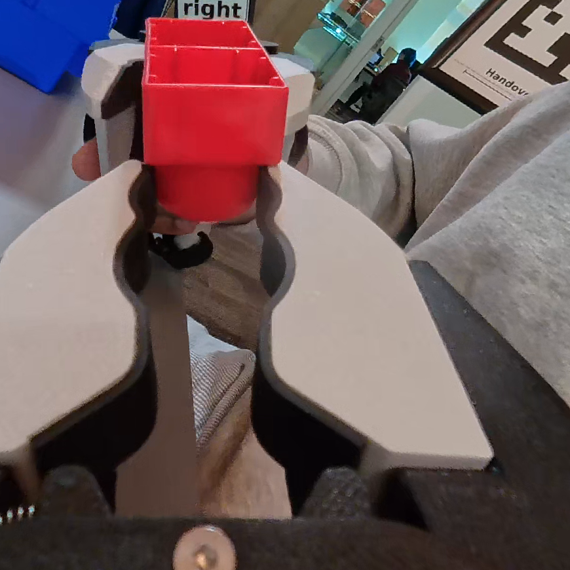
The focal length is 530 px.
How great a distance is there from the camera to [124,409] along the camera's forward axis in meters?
0.07

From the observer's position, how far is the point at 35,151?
0.29 metres

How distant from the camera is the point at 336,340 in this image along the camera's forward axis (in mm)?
82

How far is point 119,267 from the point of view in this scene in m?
0.09

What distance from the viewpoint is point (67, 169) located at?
1.002ft

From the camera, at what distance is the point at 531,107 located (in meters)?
0.37

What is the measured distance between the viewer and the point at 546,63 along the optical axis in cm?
78.3
